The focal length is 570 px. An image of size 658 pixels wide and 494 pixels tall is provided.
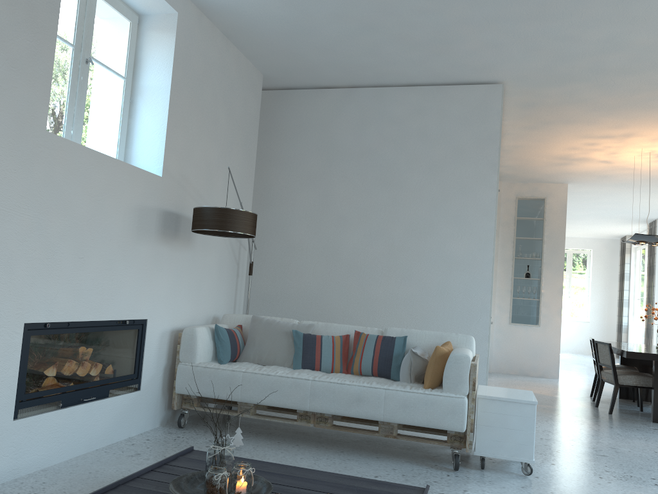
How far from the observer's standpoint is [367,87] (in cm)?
586

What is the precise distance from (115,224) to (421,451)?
2.65m

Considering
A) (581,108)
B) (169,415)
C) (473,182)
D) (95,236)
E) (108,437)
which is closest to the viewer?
(95,236)

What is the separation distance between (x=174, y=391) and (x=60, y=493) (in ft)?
4.89

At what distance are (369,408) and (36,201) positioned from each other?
2373 mm

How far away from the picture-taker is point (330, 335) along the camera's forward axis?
15.2ft

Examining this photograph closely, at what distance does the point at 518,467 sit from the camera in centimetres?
389

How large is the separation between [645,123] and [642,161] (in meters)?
1.74

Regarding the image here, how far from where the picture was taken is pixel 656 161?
25.6ft

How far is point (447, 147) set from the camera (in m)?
5.53

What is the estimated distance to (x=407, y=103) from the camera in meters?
5.68

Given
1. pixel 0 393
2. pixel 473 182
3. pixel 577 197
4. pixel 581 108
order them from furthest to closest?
pixel 577 197, pixel 581 108, pixel 473 182, pixel 0 393

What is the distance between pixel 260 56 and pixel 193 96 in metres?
1.10

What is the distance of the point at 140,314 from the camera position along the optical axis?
13.0 feet

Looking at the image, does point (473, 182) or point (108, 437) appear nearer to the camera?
point (108, 437)

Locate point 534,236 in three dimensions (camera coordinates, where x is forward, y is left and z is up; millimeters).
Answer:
(9577, -3462, 300)

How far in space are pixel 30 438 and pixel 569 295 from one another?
15.6 metres

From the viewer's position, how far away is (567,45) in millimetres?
4623

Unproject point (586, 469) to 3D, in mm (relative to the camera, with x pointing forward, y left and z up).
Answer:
(3990, -1802, -1504)

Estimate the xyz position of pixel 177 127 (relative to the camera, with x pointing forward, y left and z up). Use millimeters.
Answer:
(4270, 1139, 947)

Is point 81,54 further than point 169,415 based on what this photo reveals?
No

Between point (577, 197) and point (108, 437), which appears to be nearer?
point (108, 437)

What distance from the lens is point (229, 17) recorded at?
4.58 metres
